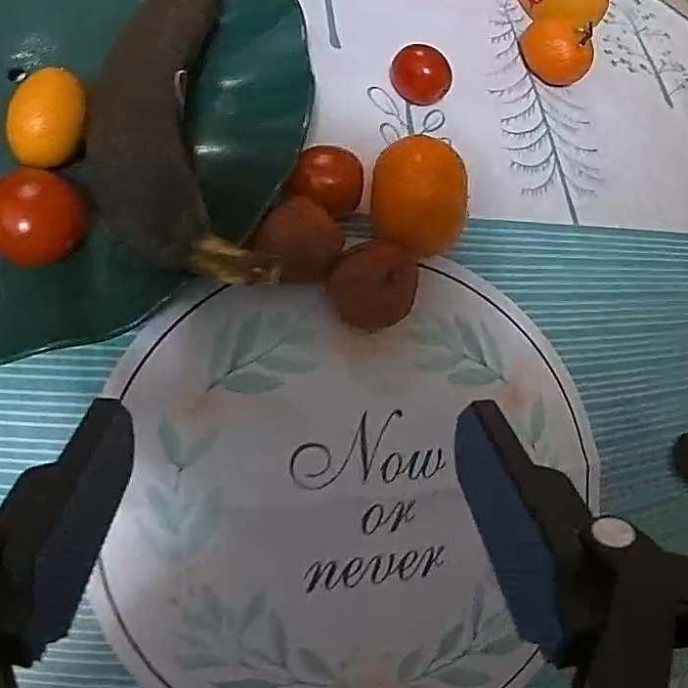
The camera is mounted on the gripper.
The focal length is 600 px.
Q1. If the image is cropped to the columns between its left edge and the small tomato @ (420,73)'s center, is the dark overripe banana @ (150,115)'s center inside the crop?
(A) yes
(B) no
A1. A

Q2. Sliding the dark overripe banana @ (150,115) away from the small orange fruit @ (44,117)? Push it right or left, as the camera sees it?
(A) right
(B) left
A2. A

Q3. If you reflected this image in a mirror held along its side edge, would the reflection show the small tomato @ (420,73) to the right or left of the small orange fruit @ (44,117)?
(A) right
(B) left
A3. B

